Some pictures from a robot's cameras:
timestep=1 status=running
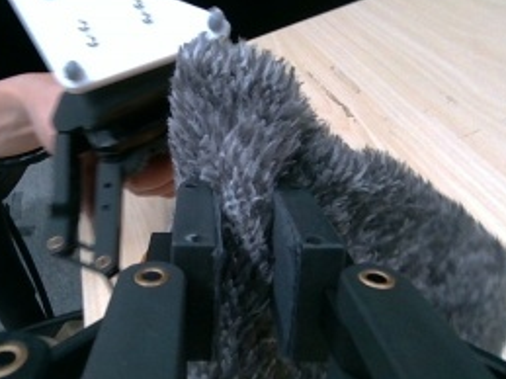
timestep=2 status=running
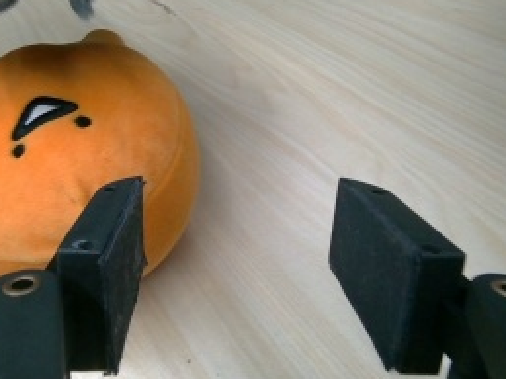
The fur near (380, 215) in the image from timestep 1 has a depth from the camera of 10 centimetres.
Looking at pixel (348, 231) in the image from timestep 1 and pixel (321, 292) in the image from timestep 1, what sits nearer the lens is pixel (321, 292) in the image from timestep 1.
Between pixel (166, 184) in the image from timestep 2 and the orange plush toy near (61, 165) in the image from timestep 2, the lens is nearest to the orange plush toy near (61, 165) in the image from timestep 2.
